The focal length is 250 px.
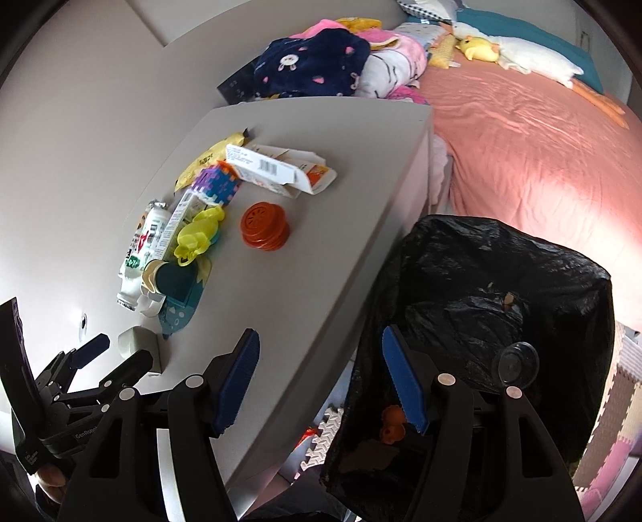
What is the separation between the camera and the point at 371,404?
370mm

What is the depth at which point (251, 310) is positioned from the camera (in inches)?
8.27

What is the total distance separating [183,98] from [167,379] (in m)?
0.552

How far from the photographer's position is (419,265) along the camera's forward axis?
13.15 inches

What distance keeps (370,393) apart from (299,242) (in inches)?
9.11

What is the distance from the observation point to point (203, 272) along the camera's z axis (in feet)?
0.811

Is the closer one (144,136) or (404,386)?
(404,386)

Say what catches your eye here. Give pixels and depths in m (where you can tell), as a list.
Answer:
- clear cup (516, 363)
- black trash bag (502, 321): 0.365 m
- pink bed (522, 141)
- orange scrap (391, 424): 0.355 m

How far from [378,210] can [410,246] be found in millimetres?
101

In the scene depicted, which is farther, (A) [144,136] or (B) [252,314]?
(A) [144,136]

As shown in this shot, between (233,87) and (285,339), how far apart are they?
2.013ft

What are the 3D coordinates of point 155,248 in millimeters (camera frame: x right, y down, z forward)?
(-204, -27, 255)

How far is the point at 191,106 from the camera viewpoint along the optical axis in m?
0.415

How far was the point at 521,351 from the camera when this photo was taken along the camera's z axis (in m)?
0.299

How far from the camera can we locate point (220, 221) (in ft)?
0.880

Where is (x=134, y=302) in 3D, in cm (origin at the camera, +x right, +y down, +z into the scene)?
(-23.9, 4.1, 24.8)

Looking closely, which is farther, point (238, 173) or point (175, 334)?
point (238, 173)

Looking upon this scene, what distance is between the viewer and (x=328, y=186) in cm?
23.4
